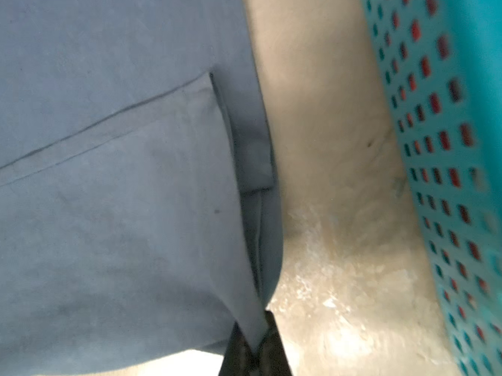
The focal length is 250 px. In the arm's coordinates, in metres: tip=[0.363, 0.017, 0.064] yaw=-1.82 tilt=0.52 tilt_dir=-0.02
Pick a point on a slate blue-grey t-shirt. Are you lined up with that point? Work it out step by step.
Slate blue-grey t-shirt: at (74, 203)
Spot straight below the gripper: (259, 297)
Offset right in the picture ≈ -0.099 m
Offset up in the picture ≈ 0.046 m
Picture right, in the arm's axes = (cos(yaw), sin(yaw)) = (cos(-1.82), sin(-1.82)) = (-0.247, -0.969)
Picture up, in the arm's axes = (-sin(yaw), cos(yaw)) = (0.969, -0.247)
Move = offset right × picture right + offset up × picture up = -0.099 × (-0.247, -0.969) + 0.046 × (0.969, -0.247) = (0.069, 0.085) m
Target = tip + move = (0.363, 0.017) + (0.069, 0.085) = (0.432, 0.102) m
Distance to move = √(0.069² + 0.085²) = 0.109 m
Lined up (within 0.02 m)? 0.109 ≥ 0.02, so no
